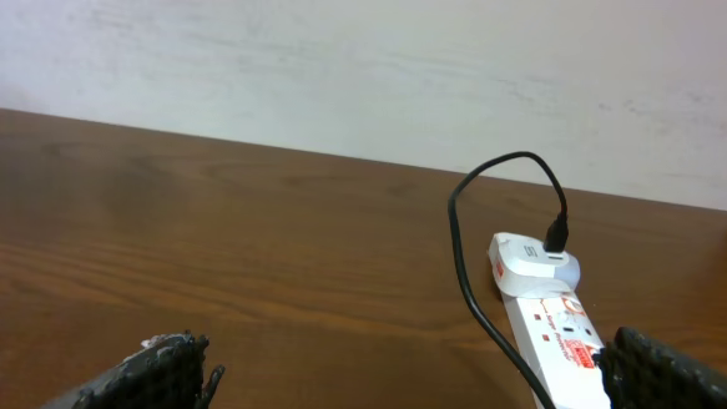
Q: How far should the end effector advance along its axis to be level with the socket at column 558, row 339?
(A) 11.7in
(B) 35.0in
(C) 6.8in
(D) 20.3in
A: (C) 6.8in
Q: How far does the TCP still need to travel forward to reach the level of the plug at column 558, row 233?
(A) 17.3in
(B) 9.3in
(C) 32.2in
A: (B) 9.3in
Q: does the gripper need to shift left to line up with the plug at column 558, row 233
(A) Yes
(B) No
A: (B) No
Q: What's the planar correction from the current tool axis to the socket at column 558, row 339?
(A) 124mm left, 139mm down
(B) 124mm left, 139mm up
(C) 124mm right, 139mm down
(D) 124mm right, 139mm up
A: (C) 124mm right, 139mm down
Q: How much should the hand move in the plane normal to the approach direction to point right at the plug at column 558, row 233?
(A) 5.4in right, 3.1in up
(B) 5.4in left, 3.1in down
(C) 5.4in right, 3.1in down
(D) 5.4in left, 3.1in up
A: (C) 5.4in right, 3.1in down
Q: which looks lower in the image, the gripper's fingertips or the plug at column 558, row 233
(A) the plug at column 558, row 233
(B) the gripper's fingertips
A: (B) the gripper's fingertips
